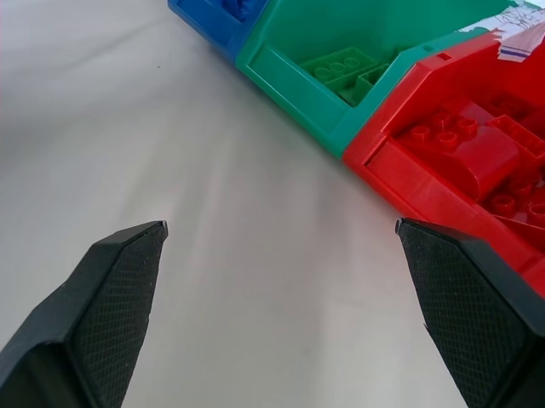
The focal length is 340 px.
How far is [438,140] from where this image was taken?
0.17 meters

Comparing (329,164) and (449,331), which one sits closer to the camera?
(449,331)

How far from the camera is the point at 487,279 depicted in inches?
2.49

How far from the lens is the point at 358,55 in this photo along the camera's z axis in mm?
277

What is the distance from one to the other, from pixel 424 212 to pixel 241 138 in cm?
13.6

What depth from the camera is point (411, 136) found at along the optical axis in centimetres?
18.7

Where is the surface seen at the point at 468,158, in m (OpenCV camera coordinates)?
(0.100, -0.022, 0.166)

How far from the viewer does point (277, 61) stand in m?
0.23

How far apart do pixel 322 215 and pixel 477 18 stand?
20.1 centimetres

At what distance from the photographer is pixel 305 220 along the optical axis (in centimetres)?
20.5

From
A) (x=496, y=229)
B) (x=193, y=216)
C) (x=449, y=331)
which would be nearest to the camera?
(x=449, y=331)

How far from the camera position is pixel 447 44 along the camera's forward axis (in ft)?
0.61

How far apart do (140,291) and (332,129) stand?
0.521 feet

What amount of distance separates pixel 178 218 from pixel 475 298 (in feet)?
0.56

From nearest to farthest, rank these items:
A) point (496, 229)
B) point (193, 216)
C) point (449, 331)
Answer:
point (449, 331), point (496, 229), point (193, 216)

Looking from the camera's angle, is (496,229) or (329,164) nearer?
(496,229)

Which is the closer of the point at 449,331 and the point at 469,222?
the point at 449,331

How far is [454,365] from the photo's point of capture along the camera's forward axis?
7.2 centimetres

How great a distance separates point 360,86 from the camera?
0.23 meters

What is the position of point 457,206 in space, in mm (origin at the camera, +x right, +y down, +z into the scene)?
(96, 2, 168)

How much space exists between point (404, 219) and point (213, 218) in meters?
0.13

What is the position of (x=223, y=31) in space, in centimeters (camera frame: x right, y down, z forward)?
(-3.4, -13.4, 26.0)

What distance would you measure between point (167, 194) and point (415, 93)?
0.513 ft
